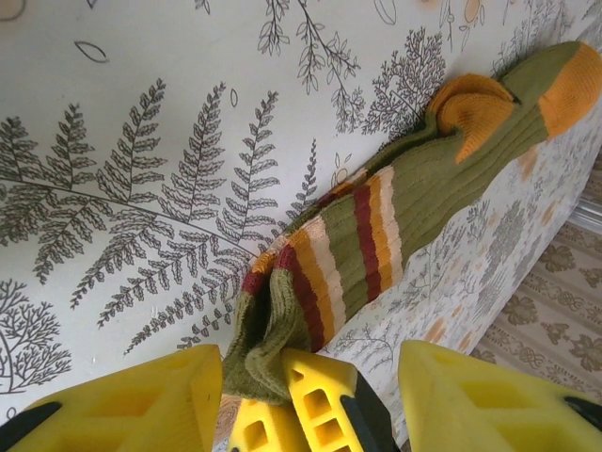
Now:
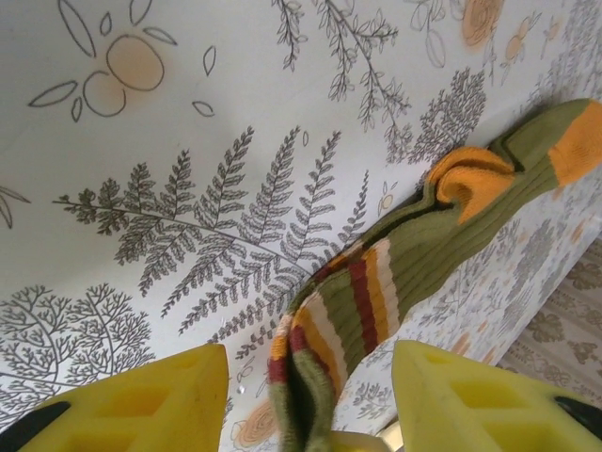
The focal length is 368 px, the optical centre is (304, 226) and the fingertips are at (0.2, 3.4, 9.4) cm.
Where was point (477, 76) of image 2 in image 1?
[434, 38]
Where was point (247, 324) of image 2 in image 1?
[186, 313]
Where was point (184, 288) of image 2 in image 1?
[98, 273]
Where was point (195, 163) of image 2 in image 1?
[90, 121]
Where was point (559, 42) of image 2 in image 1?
[521, 8]
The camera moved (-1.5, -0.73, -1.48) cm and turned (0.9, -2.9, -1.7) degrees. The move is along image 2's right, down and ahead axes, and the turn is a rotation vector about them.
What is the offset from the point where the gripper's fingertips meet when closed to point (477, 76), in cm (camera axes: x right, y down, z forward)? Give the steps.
In image 1: (434, 38)
Lens distortion: small
Without the rotation = (434, 38) rotated by (-0.9, 2.9, 1.7) degrees = (460, 46)
Shift in y = 46 - 76 = -30 px
Pixels from centre = 46 - 226 = -180 px
Depth = (focal length × move down - pixels from centre × move ahead) / shift = (368 × (-0.73) - (-180) × (-1.48)) / (-30) = (-268.64 - 266.4) / (-30) = -535.04 / (-30) = 17.8 cm
Right of the camera = (x - centre x) × depth / focal length = (477 - 304) × 17.8 / 368 = 8.4 cm
Down from the camera = (y - centre y) × depth / focal length = (76 - 226) × 17.8 / 368 = -7.3 cm
Offset = (right, down, depth) - fingertips = (8.4, -7.3, 17.8) - (0.2, 3.4, 9.4) = (8.2, -10.7, 8.4) cm
Between the fingers? no
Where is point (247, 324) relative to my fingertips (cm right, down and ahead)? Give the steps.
In image 1: (186, 313)
Lens distortion: small
Without the rotation = (186, 313) rotated by (-0.9, 2.9, 1.7) degrees = (203, 315)
Shift in x = 203 - 247 = -44 px
Pixels from centre = 203 - 304 = -101 px
Depth = (focal length × move right - pixels from centre × move ahead) / shift = (368 × (-1.5) - (-101) × (-1.48)) / (-44) = (-552 - 149.48) / (-44) = -701.48 / (-44) = 15.9 cm
Right of the camera = (x - centre x) × depth / focal length = (247 - 304) × 15.9 / 368 = -2.5 cm
Down from the camera = (y - centre y) × depth / focal length = (324 - 226) × 15.9 / 368 = 4.2 cm
Offset = (right, down, depth) - fingertips = (-2.5, 4.2, 15.9) - (0.2, 3.4, 9.4) = (-2.7, 0.8, 6.5) cm
Between the fingers? no
